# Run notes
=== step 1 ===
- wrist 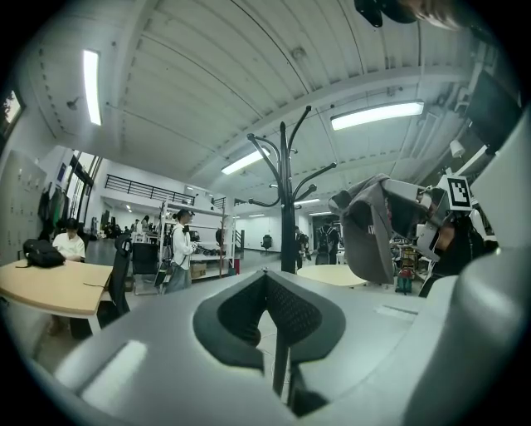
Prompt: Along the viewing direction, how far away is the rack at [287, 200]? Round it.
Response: 0.4 m

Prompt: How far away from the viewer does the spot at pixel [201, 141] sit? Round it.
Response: 2.0 m

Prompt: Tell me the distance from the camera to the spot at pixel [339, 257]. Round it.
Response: 3.0 m

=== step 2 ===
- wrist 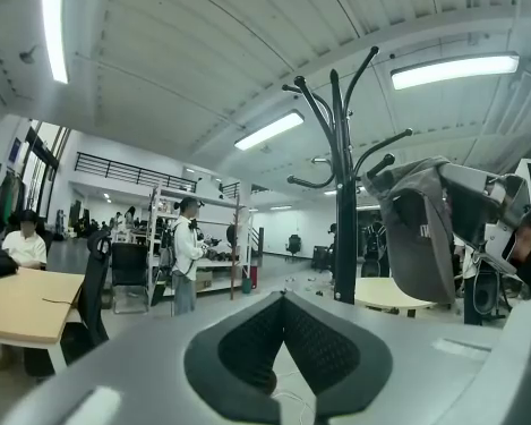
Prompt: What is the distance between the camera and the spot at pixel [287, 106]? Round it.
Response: 2.0 m

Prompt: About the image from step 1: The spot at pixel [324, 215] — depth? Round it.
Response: 4.9 m

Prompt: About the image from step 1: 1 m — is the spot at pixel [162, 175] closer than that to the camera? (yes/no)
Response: no

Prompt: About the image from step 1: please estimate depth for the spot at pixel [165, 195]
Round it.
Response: 5.7 m

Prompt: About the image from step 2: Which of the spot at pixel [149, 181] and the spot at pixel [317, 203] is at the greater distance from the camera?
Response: the spot at pixel [149, 181]

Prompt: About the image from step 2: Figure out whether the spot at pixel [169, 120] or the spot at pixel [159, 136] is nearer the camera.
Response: the spot at pixel [169, 120]

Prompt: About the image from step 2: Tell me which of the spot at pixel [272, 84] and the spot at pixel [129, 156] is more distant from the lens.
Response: the spot at pixel [129, 156]

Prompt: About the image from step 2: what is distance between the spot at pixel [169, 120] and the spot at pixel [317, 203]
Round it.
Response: 4.3 m

